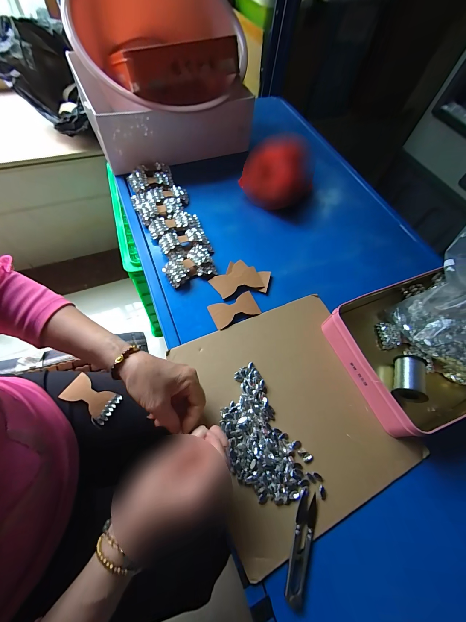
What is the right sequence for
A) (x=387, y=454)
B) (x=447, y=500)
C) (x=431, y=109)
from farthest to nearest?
(x=431, y=109)
(x=447, y=500)
(x=387, y=454)

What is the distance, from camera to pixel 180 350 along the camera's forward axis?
0.39 m

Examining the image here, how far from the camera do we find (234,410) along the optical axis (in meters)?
0.35

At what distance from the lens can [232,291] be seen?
452mm

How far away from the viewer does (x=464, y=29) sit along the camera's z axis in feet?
3.25

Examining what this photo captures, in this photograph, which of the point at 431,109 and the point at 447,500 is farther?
the point at 431,109

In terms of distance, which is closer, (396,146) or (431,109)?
(431,109)

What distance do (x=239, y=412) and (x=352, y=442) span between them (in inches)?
6.28

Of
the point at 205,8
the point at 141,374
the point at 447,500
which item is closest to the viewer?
the point at 141,374

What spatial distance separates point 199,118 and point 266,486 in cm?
68.5

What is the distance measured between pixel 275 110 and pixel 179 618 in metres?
1.64

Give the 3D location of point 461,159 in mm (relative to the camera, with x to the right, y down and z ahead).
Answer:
(798, -530, 890)

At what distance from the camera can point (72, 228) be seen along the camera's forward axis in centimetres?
119.6

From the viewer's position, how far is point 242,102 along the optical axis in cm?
57.9

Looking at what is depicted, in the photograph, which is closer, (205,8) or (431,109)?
(205,8)

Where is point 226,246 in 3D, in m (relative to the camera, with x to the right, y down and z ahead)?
(-0.013, -0.131, 0.518)

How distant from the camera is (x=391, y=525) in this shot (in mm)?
508

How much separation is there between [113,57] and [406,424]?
803mm

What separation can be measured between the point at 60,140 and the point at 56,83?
15.97 inches

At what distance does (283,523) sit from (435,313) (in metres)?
0.40

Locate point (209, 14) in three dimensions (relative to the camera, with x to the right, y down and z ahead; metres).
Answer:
(-0.055, -0.704, 0.605)

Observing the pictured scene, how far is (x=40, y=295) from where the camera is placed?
0.30 meters

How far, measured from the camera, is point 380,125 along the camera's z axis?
4.289 feet
